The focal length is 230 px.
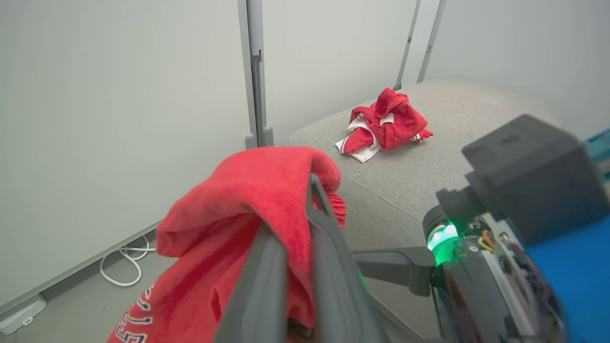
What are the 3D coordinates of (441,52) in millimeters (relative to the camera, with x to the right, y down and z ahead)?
(740, -619, 1243)

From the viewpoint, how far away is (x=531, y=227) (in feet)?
0.249

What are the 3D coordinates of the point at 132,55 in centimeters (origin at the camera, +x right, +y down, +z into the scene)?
(-36.6, -23.3, 47.2)

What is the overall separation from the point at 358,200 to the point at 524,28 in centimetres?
116.0

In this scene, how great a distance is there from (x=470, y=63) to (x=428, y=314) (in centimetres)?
124.8

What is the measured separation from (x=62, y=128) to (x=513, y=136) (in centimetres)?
66.2

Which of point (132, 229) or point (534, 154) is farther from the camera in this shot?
point (132, 229)

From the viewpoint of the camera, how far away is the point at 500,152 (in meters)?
0.080

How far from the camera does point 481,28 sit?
1051 mm

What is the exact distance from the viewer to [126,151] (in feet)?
1.766

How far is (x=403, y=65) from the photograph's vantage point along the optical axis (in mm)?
1417

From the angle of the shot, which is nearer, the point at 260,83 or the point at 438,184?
the point at 438,184

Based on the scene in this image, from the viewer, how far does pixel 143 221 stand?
2.108ft

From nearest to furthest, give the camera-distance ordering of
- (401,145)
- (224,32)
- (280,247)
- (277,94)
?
(280,247), (401,145), (224,32), (277,94)

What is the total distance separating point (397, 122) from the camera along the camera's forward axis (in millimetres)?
449

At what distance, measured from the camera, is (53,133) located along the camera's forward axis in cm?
42.6

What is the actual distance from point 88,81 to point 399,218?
2.104ft

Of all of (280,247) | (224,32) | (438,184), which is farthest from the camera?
(224,32)

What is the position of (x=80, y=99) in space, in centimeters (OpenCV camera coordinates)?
(-44.8, -13.1, 43.9)

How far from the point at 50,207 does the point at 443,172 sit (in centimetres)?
81.3

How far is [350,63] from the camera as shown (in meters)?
1.032

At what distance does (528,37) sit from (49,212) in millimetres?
1691

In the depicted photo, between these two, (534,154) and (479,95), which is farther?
(479,95)
